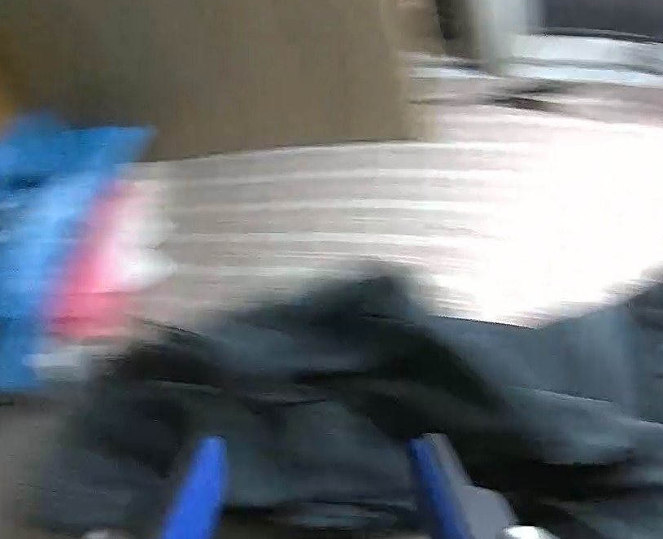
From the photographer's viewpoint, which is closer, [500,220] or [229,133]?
[500,220]

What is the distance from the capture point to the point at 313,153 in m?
0.54

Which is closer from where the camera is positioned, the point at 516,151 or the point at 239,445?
the point at 239,445

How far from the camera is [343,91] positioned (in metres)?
0.50

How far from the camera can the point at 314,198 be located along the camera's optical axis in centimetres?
50.3

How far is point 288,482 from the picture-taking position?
0.26m

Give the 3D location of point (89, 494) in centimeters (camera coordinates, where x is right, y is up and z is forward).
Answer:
(-14.7, -13.4, 25.5)

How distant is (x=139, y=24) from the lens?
0.49 m

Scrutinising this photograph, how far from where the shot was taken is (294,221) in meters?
0.49

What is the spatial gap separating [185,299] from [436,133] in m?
0.30

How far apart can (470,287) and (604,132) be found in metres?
0.23

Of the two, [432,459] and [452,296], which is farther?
[452,296]

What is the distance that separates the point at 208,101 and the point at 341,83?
16.3 cm

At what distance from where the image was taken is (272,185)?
0.54m

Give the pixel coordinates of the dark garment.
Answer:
(599,423)

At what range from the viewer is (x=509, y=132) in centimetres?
47.2

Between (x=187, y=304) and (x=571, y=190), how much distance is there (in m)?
0.38

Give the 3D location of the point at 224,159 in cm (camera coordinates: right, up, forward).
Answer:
(-12.8, 13.6, 59.2)
